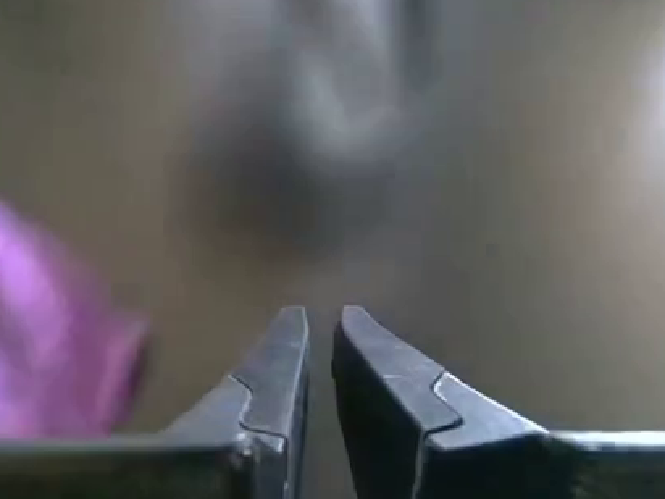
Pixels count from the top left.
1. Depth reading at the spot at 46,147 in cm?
Roughly 26.7 cm from the viewpoint.
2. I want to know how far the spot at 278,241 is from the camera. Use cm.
Somewhere near 27.4 cm.
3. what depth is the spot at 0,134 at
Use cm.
The depth is 26.5 cm.
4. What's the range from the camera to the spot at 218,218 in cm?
Its depth is about 27.2 cm.
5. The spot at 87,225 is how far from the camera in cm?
About 25.9 cm from the camera.
